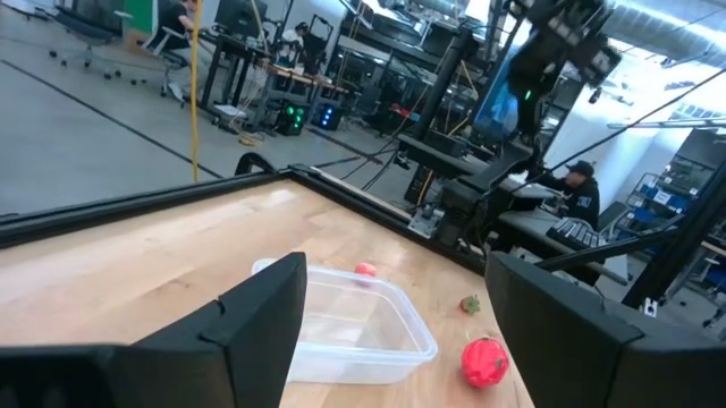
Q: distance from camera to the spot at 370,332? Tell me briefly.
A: Around 0.41 meters.
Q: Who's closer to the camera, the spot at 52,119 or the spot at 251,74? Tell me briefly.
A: Closer: the spot at 52,119
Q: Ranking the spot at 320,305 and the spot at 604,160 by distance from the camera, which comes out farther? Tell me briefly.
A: Farther: the spot at 604,160
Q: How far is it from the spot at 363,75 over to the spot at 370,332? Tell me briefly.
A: Straight line: 4.29 meters.
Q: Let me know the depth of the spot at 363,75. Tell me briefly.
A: The depth is 4.34 meters.
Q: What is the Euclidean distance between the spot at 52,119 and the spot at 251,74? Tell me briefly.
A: They're about 1.94 meters apart.
